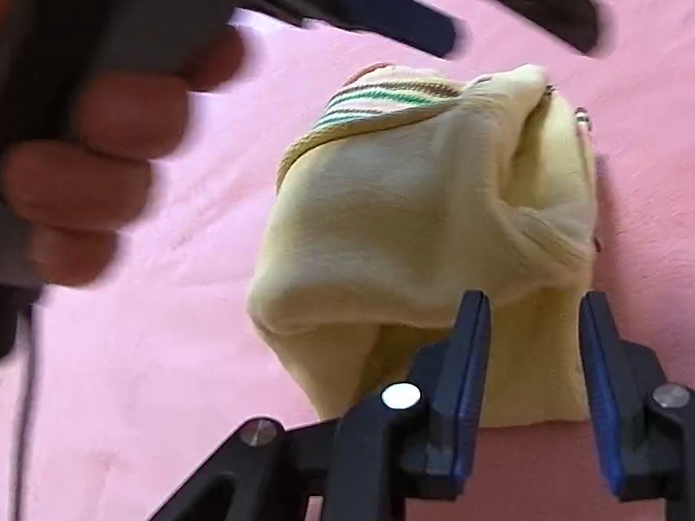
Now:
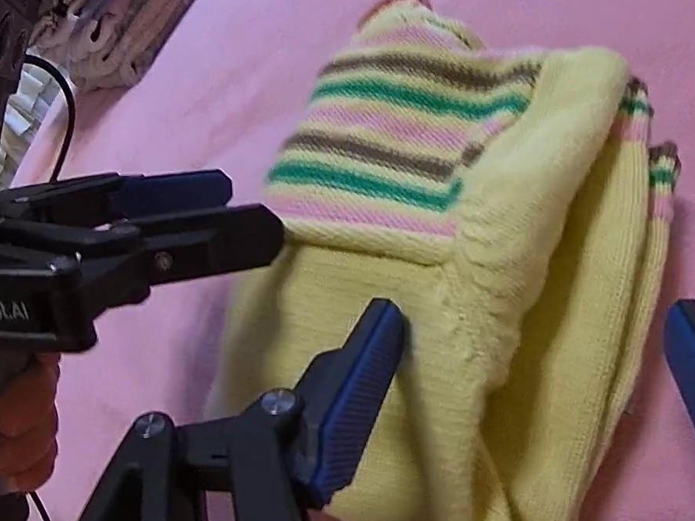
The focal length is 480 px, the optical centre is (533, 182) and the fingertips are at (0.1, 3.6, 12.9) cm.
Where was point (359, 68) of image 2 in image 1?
[367, 88]
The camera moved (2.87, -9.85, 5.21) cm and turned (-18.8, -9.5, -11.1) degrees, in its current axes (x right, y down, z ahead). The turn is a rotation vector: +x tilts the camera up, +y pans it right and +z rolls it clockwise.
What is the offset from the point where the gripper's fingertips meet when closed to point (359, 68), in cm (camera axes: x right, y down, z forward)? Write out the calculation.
In image 1: (367, 88)
Lens distortion: noticeable, but triangulation still works here
With the camera's turn undone = (367, 88) rotated by (18.8, 9.5, 11.1) degrees = (475, -112)
Parallax in y = -112 − 68 = -180 px
Pixels from centre = -112 − 182 = -294 px
Depth = (focal length × move down − pixels from centre × move ahead) ÷ parallax = (480 × (-9.85) − (-294) × 5.21) ÷ (-180) = (-4728 − (-1531.74)) ÷ (-180) = -3196.26 ÷ (-180) = 17.8 cm
Right of the camera ≈ -6.9 cm
Down from the camera ≈ -4.6 cm
From the fingertips = (right, down, depth) − fingertips = (-6.9, -4.6, 17.8) − (0.1, 3.6, 12.9) = (-7.0, -8.2, 4.9) cm
If I closed now, would that point be between the fingertips? no
